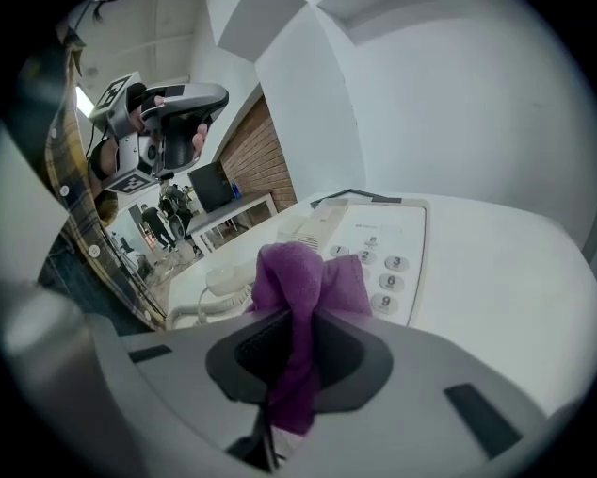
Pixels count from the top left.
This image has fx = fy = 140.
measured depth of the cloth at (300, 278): 0.101 m
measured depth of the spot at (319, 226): 0.196 m
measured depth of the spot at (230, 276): 0.189 m
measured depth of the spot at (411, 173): 0.435 m
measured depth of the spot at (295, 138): 0.538 m
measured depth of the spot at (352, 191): 0.439 m
